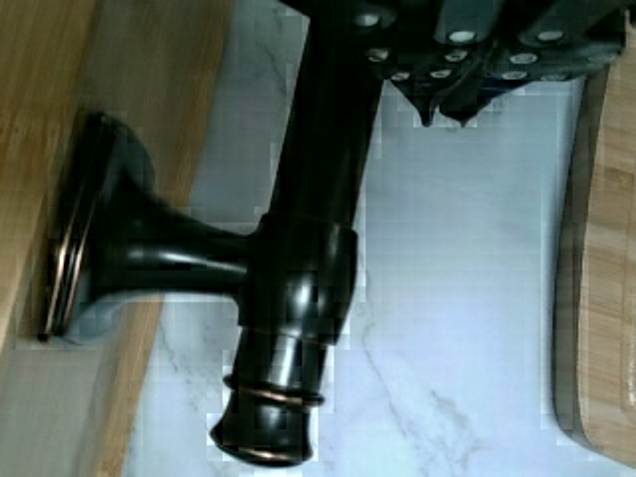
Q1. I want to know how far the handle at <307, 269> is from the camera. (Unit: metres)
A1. It's about 0.127 metres away.

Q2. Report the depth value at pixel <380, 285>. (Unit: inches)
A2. Maybe 8.8 inches.

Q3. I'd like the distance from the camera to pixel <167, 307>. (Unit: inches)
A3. 8.7 inches or so.

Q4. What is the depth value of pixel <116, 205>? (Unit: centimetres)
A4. About 11.7 centimetres from the camera.

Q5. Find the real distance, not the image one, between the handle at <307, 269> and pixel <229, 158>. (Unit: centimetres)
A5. Best guess: 11.1 centimetres.

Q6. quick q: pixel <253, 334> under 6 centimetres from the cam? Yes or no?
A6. No.

